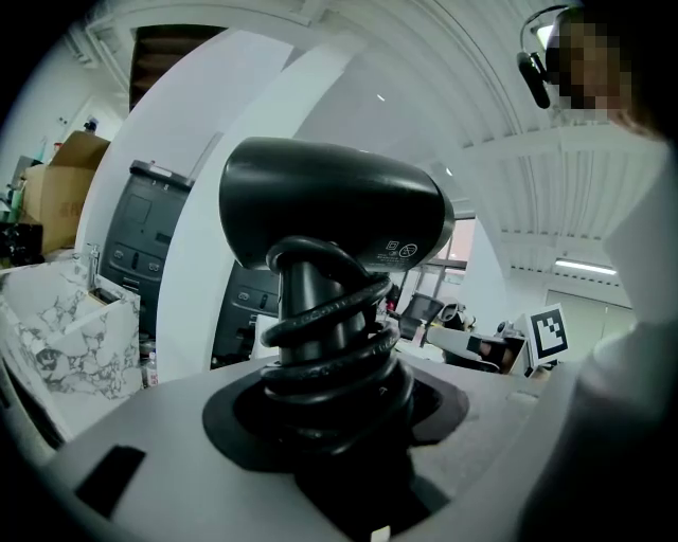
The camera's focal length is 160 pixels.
- Let me check the distance from the hair dryer at (x=328, y=206) to the spot at (x=423, y=154).
- 591 centimeters
- how far is the spot at (x=232, y=306) from the spot at (x=254, y=312) in real life
- 13 centimeters
- How far away does the hair dryer at (x=328, y=206) sit from the point where this was shot?
- 8 centimeters
